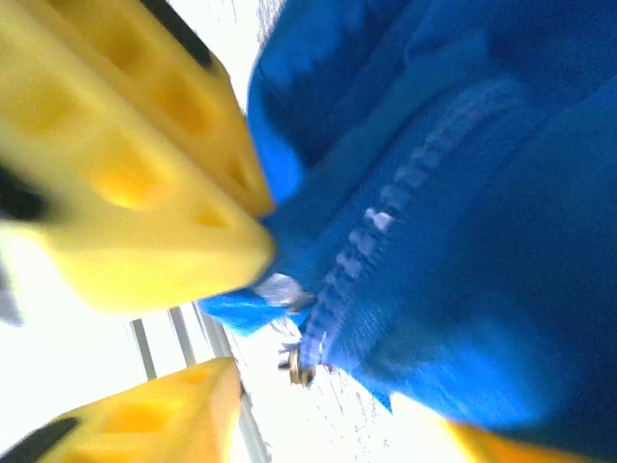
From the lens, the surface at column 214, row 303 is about 7.9 centimetres away.
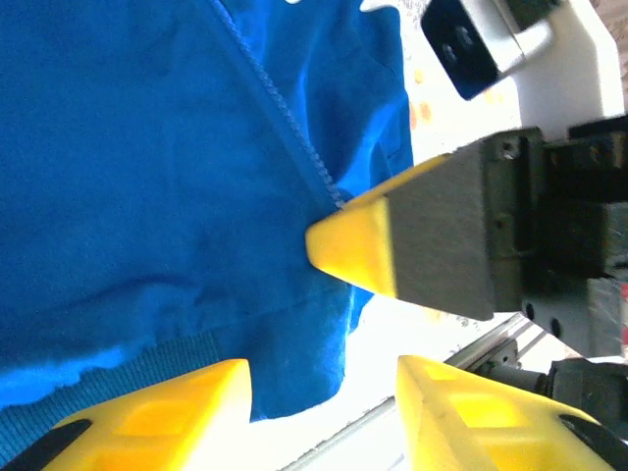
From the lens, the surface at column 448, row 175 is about 12.1 centimetres away.
